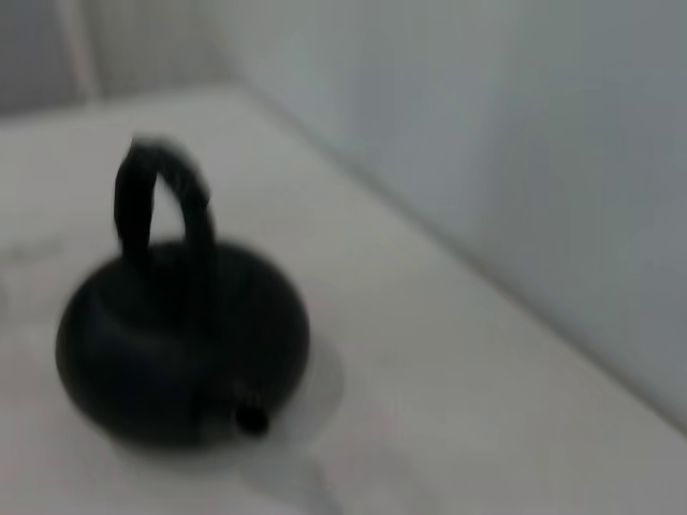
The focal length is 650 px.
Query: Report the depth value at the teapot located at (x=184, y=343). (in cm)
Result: 31.2 cm.
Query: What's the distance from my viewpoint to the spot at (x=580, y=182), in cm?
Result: 40.3 cm.
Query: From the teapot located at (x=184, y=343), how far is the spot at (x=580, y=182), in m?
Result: 0.255 m.
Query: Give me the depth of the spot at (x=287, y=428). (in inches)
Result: 14.5 in.
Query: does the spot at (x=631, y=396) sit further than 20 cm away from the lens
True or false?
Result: True.
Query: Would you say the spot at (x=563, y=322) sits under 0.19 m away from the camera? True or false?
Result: False.
